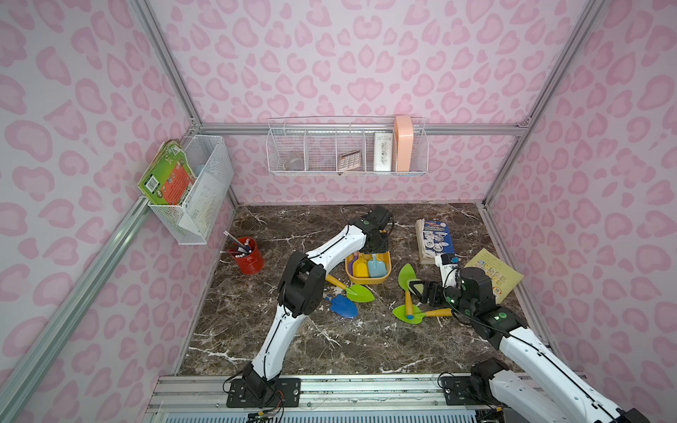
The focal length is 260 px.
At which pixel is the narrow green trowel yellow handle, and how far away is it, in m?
(407, 273), 0.985 m
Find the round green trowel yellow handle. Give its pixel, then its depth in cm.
(400, 311), 89.4 cm
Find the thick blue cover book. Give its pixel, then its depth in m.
(434, 238), 1.073 m
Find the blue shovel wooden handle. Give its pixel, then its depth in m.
(341, 305), 0.918 m
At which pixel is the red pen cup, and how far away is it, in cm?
(244, 250), 97.4 cm
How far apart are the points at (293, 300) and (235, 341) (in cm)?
39.7
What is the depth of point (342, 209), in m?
1.212
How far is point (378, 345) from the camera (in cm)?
83.3
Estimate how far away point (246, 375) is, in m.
0.659
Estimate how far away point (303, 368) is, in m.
0.796
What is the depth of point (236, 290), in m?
0.962
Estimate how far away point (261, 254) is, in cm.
105.9
